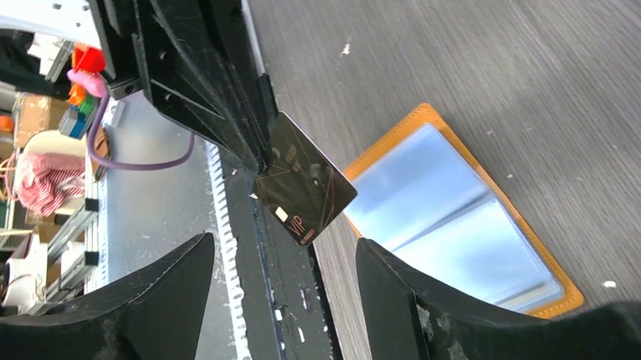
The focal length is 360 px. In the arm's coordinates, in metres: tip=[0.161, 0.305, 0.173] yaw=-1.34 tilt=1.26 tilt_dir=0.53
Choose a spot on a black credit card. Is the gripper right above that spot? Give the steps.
Black credit card: pixel (305, 191)
Spot straight below the gripper: (432, 266)
Error right in the image ≈ -0.013 m
Error up in the image ≈ 0.031 m
Image right, in the arm's axes = (cos(yaw), sin(yaw)) = (cos(-1.34), sin(-1.34)) = (0.229, -0.973)
Image up, in the arm's axes = (-sin(yaw), cos(yaw)) = (0.973, 0.229)
Move = error right · image right + error up · image up = -0.013 · (0.229, -0.973) + 0.031 · (0.973, 0.229) = (0.027, 0.020) m
Target = tip + move = (0.161, 0.305) + (0.027, 0.020) = (0.188, 0.325) m
Length of the move = √(0.027² + 0.020²) = 0.034 m
Lined up (within 0.02 m)? 0.034 ≥ 0.02, so no
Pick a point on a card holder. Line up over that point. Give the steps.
Card holder: pixel (430, 206)
Spot straight below the gripper: (432, 266)
Error right in the image ≈ 0.009 m
Error up in the image ≈ 0.040 m
Image right, in the arm's axes = (cos(yaw), sin(yaw)) = (cos(-1.34), sin(-1.34)) = (0.229, -0.973)
Image up, in the arm's axes = (-sin(yaw), cos(yaw)) = (0.973, 0.229)
Move = error right · image right + error up · image up = 0.009 · (0.229, -0.973) + 0.040 · (0.973, 0.229) = (0.041, 0.000) m
Target = tip + move = (0.161, 0.305) + (0.041, 0.000) = (0.202, 0.305) m
Length of the move = √(0.041² + 0.000²) = 0.041 m
Already lined up (within 0.02 m)? 0.041 ≥ 0.02, so no
